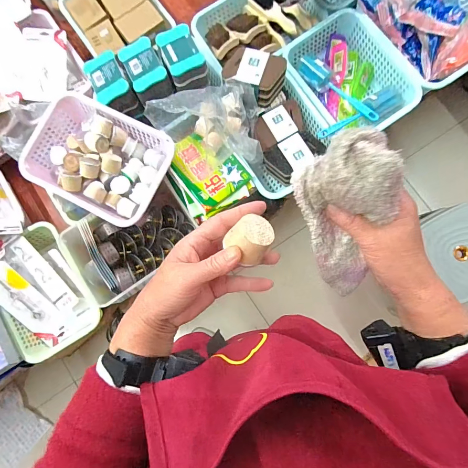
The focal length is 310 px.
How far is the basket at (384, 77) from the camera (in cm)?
78.4
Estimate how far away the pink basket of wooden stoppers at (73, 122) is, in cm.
71.1
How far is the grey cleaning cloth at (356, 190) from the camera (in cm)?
31.3
